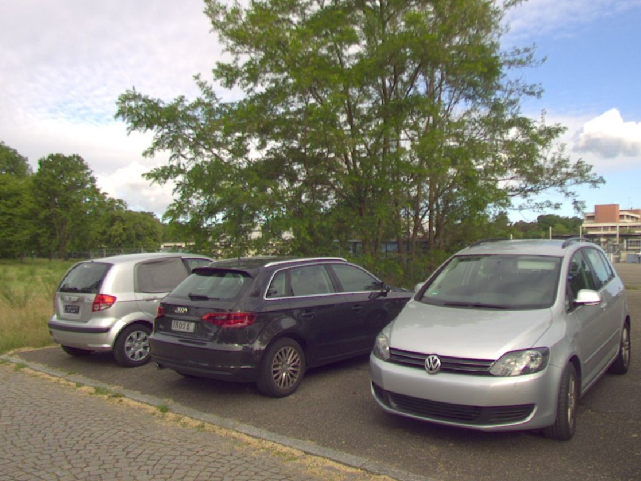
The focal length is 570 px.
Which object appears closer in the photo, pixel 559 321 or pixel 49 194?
pixel 559 321

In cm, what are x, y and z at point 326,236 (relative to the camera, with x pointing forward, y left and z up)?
(1257, -14, 8)

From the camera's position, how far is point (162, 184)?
11.0 m

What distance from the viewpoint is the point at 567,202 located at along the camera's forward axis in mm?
15076

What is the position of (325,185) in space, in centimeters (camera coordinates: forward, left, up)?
(1384, -14, 128)

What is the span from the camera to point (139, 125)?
39.7 ft

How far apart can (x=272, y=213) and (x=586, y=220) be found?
9.40 m

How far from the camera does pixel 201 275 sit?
259 inches

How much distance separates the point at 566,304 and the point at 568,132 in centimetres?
1297

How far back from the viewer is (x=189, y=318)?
19.8ft

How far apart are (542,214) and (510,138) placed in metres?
3.03

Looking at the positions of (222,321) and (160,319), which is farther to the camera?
(160,319)

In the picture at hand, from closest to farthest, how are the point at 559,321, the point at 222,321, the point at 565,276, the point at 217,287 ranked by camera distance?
the point at 559,321, the point at 565,276, the point at 222,321, the point at 217,287

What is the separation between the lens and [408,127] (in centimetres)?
1241

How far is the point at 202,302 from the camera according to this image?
237 inches

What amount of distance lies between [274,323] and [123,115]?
25.5 ft

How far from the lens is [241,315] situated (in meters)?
5.73

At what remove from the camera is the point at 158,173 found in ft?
36.2

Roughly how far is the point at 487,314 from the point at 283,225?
258 inches

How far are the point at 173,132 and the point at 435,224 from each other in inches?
340

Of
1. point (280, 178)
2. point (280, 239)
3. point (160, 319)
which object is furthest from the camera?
point (280, 178)

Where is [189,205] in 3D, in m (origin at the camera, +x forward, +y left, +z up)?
(10.71, 2.42, 0.63)
